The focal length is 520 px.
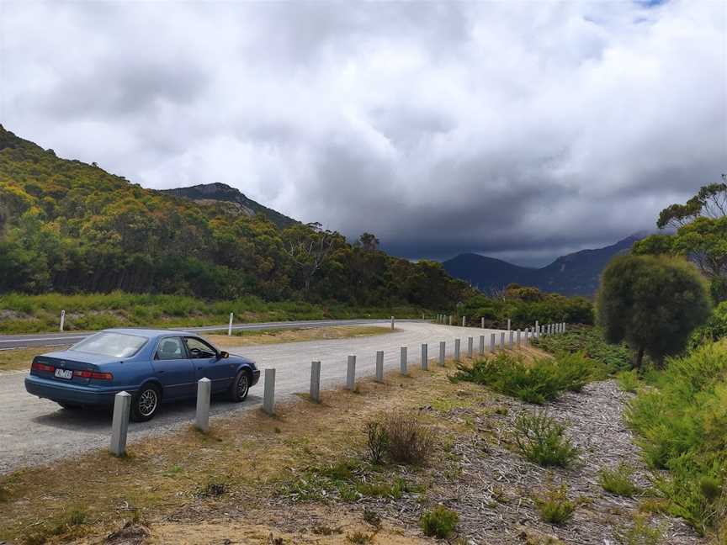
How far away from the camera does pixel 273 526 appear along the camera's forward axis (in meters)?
5.07

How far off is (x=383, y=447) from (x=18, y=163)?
56.3 meters

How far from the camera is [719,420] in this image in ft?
31.8

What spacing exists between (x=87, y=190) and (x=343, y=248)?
1357 inches

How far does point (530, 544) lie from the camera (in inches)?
216

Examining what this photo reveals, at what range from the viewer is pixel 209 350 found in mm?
10211

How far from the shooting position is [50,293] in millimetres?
32844

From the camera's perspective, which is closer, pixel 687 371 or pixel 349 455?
pixel 349 455

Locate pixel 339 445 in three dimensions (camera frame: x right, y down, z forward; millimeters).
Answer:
(-375, 2703, 8156)

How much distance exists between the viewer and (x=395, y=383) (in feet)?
47.0

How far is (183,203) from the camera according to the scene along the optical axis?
62.2m

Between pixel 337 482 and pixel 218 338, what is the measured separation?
1726cm

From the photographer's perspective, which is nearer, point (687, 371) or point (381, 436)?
point (381, 436)

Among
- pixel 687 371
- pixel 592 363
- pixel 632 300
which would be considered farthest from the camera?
pixel 632 300

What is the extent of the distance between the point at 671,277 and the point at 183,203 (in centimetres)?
5216

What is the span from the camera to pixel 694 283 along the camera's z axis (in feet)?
87.7

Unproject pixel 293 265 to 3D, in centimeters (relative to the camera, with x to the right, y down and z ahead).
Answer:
(-828, -84, 6153)

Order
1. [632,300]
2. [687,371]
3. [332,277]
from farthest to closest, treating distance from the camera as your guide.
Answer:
[332,277]
[632,300]
[687,371]

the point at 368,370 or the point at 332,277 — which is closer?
the point at 368,370

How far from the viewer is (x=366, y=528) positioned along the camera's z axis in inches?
208

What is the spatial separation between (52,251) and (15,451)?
103 feet

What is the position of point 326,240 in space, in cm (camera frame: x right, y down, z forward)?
(-504, -446, 7181)

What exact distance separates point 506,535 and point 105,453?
503cm
